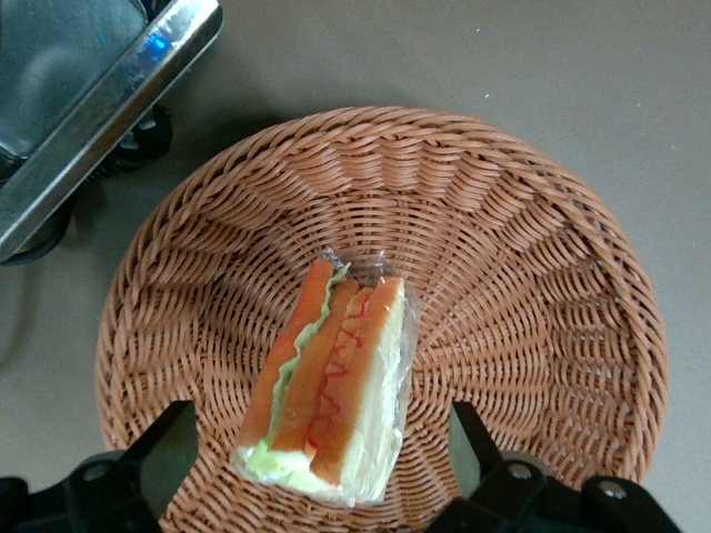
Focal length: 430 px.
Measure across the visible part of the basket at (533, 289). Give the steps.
Physical size ≈ 27.8 cm
Edge pixels: (101, 319), (661, 319)
Size in the image = 661 - 101 = 560 px
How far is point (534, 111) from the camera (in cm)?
25.0
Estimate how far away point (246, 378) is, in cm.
26.2
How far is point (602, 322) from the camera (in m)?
0.226
